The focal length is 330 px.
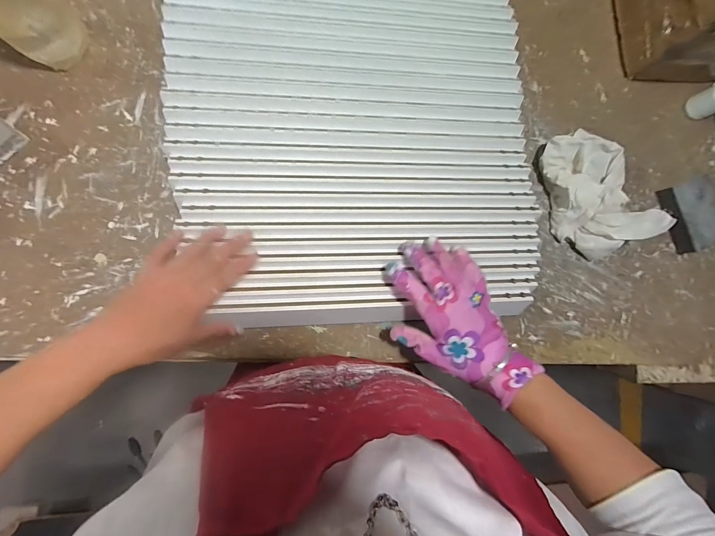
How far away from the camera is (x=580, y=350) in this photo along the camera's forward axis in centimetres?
46.9

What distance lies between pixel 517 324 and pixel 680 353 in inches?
10.13

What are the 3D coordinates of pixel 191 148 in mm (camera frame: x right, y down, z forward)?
(-184, -132, 372)

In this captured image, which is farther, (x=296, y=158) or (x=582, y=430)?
(x=296, y=158)

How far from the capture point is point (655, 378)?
500 mm

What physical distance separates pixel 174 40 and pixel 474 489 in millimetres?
505

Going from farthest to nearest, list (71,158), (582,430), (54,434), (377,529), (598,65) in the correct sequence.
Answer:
1. (54,434)
2. (598,65)
3. (71,158)
4. (582,430)
5. (377,529)

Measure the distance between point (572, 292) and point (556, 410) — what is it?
0.226m

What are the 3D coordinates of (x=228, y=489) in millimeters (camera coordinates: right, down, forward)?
(-67, 114, 173)

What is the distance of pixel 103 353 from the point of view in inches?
11.27

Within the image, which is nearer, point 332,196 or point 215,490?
point 215,490

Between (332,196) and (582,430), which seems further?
(332,196)

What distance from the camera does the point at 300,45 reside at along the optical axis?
15.60 inches

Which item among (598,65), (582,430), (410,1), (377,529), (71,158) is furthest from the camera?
(598,65)

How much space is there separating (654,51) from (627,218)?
24.9 cm

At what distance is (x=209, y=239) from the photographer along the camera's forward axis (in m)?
0.339

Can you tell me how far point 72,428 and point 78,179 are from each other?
1.163 metres

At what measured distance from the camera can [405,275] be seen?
1.198ft

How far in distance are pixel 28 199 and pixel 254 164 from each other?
0.256 meters

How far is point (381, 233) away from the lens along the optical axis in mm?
403

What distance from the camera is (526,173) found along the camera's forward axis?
43.3 centimetres

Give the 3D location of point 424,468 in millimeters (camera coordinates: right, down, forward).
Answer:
(40, 120, 199)

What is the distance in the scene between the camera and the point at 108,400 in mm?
1197
